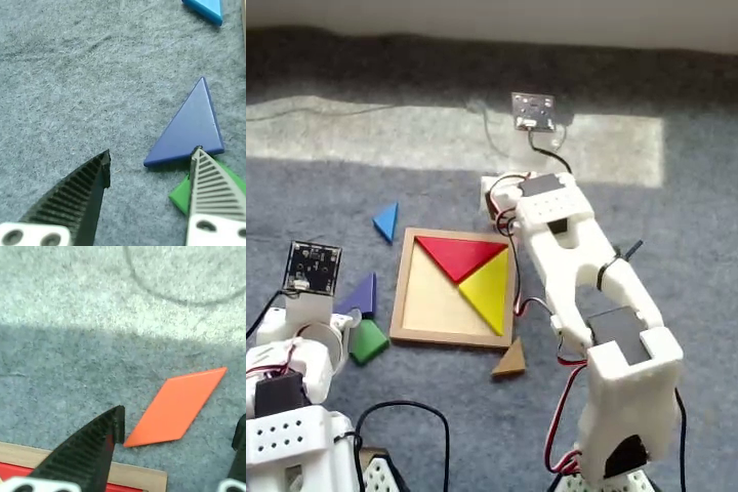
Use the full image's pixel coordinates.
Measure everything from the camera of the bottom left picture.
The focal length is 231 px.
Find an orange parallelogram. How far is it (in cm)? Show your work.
Location: (178, 405)
Edge pixels: (157, 394), (194, 419)
Size in the image = sqrt((194 - 157)**2 + (419 - 394)**2) = 45 px
Real size ~ 2.5 cm
Distance = focal length * real size / size in the image = 231 * 2.5 / 45 = 12.8 cm
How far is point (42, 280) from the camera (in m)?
0.16
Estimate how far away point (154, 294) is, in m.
0.15
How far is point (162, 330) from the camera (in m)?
0.14
